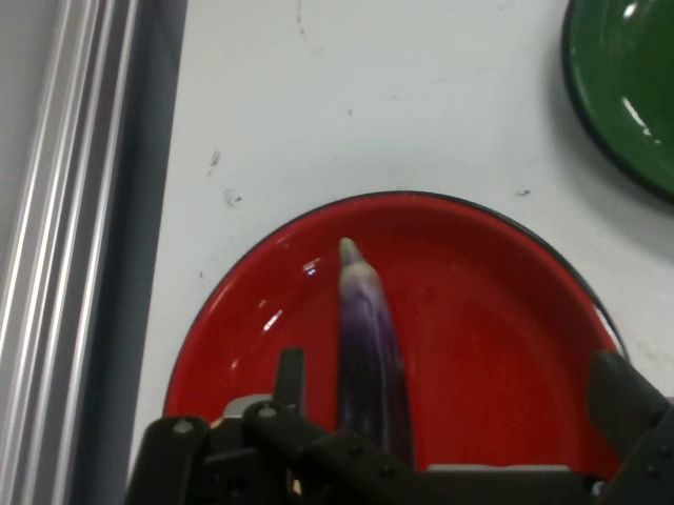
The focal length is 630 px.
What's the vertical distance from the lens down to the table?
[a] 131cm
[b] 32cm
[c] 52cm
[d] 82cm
[b]

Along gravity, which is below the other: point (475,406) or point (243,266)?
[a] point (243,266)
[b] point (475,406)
[b]

